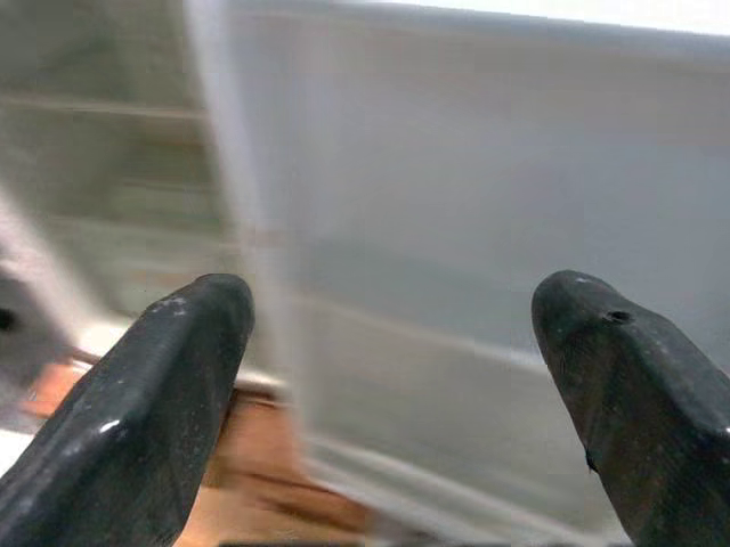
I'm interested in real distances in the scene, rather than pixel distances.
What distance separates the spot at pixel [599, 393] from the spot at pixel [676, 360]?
It comes to 16 mm.

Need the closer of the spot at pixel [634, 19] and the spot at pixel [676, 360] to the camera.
Closer: the spot at pixel [676, 360]

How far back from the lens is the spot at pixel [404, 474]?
Around 522 mm.

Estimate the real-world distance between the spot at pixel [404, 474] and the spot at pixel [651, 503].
Around 496 mm.

